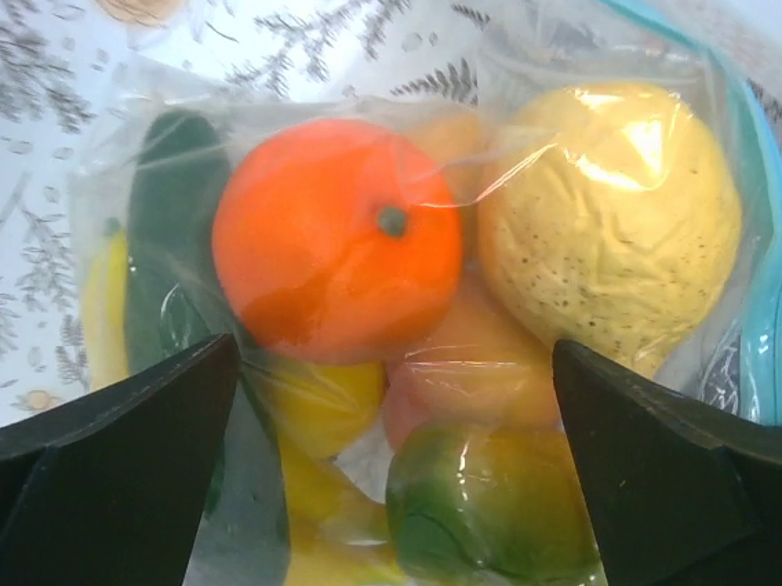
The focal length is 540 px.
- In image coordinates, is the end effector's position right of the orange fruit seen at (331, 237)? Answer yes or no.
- yes
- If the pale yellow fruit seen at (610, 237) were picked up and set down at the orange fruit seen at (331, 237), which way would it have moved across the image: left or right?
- left
